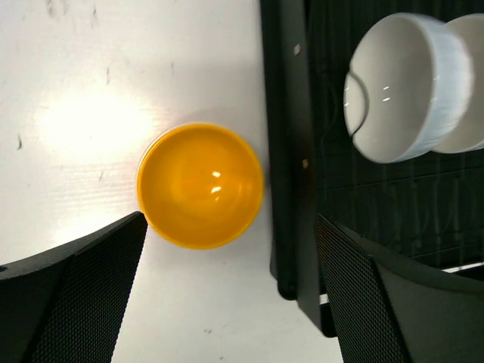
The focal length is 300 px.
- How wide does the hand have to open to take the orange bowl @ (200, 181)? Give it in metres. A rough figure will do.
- For the orange bowl @ (200, 181), the width is 0.11 m.
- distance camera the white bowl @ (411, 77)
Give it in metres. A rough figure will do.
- The z-distance from the camera to the white bowl @ (411, 77) is 0.24 m.
